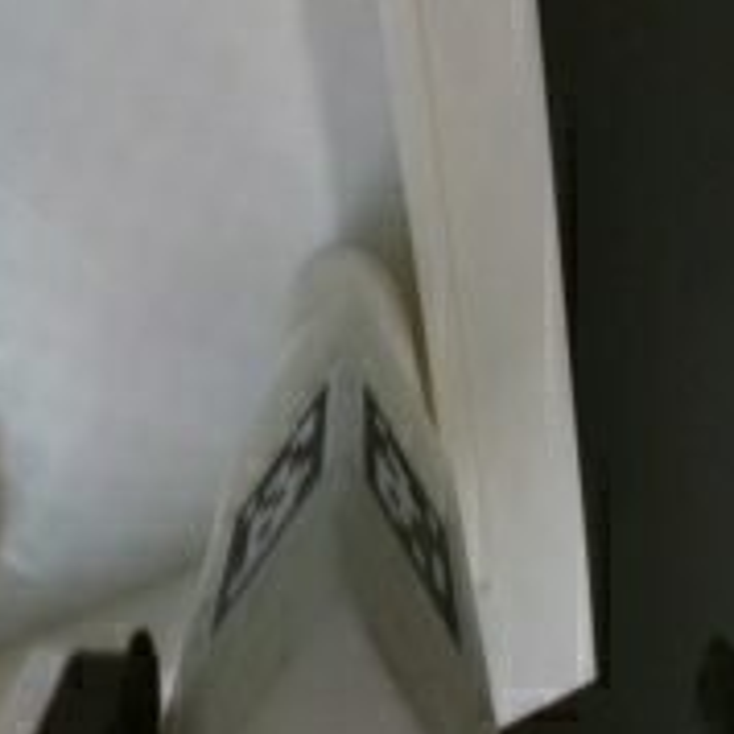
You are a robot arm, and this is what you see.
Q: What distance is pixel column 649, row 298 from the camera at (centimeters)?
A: Relative to the camera, pixel column 649, row 298 sits at a depth of 15.8 centimeters.
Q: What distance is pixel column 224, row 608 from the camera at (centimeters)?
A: Relative to the camera, pixel column 224, row 608 sits at a depth of 8.3 centimeters.
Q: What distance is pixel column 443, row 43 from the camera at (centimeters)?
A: Relative to the camera, pixel column 443, row 43 sits at a depth of 11.7 centimeters.
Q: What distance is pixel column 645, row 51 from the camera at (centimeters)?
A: Relative to the camera, pixel column 645, row 51 sits at a depth of 14.7 centimeters.
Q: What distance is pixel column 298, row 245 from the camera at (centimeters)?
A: Relative to the camera, pixel column 298, row 245 sits at a depth of 15.0 centimeters.
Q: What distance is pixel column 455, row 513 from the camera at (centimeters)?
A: Relative to the camera, pixel column 455, row 513 sits at a depth of 11.6 centimeters.
